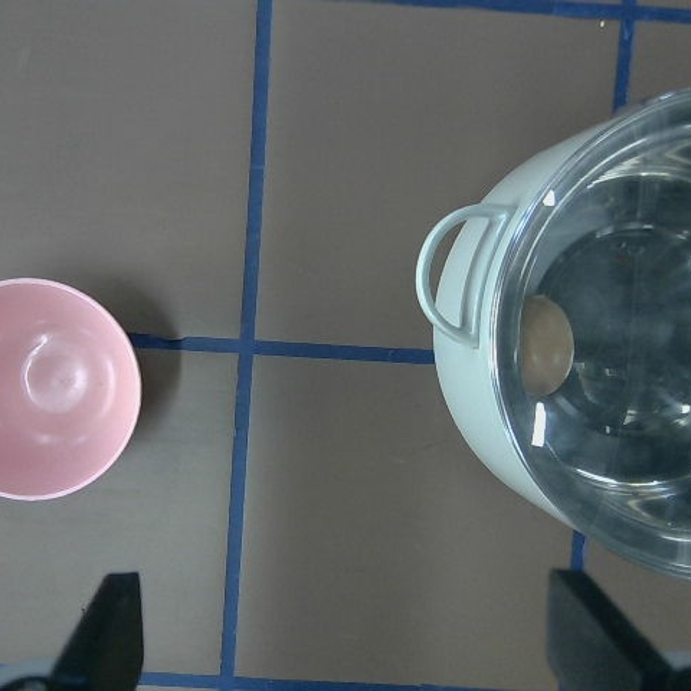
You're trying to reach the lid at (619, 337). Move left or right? My answer: right.
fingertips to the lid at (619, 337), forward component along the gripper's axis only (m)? Something like 0.264 m.
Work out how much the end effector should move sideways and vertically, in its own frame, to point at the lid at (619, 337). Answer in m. Shift 0.196 m to the right and 0.036 m up.
